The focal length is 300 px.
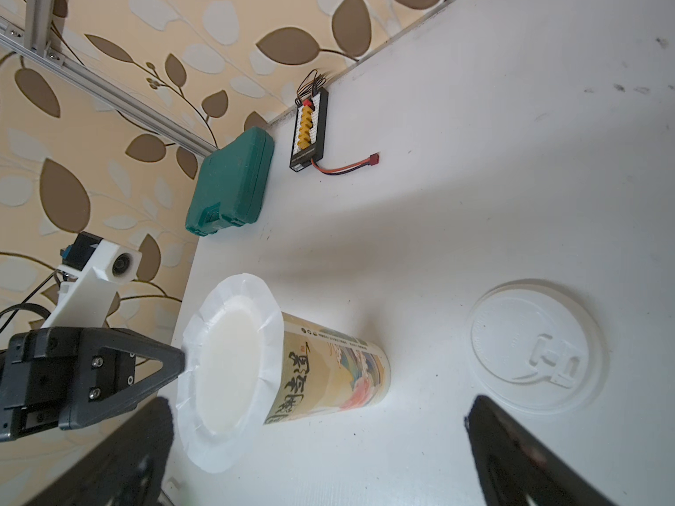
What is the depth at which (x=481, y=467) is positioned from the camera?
0.10 m

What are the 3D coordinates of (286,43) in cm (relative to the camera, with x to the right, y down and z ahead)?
(-8.9, -34.0, 50.3)

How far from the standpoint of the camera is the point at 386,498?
0.28m

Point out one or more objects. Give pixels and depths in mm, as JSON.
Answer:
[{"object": "round translucent leak-proof paper", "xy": [228, 367], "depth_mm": 204}, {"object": "stiff white lid", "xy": [536, 344], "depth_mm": 244}]

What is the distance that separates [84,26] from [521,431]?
2.720 feet

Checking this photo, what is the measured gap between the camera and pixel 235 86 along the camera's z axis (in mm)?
599

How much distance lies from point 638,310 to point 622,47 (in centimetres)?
20.6

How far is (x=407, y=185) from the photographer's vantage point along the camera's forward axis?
36.2 centimetres

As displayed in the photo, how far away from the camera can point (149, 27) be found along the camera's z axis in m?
0.51

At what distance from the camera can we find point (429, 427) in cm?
27.3

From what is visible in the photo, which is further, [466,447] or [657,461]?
[466,447]

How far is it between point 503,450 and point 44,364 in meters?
0.29

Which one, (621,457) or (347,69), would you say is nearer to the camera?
(621,457)

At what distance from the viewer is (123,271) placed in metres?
0.27

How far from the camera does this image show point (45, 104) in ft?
1.97

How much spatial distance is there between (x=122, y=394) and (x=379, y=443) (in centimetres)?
23.4

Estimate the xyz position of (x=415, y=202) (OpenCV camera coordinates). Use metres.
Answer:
(0.087, -0.055, 0.349)

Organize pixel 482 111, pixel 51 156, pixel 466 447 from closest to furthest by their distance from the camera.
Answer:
pixel 466 447, pixel 482 111, pixel 51 156
